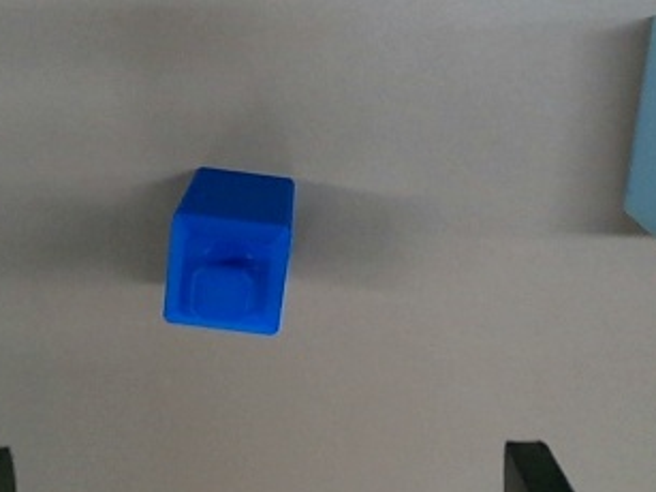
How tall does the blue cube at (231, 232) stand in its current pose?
~81 millimetres.
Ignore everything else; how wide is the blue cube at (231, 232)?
~47 millimetres.
